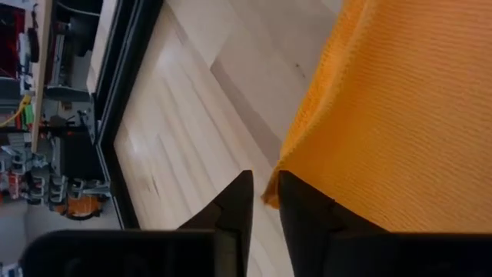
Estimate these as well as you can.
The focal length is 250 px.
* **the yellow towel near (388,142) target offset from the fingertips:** Right 52 millimetres, up 17 millimetres, forward 7 millimetres
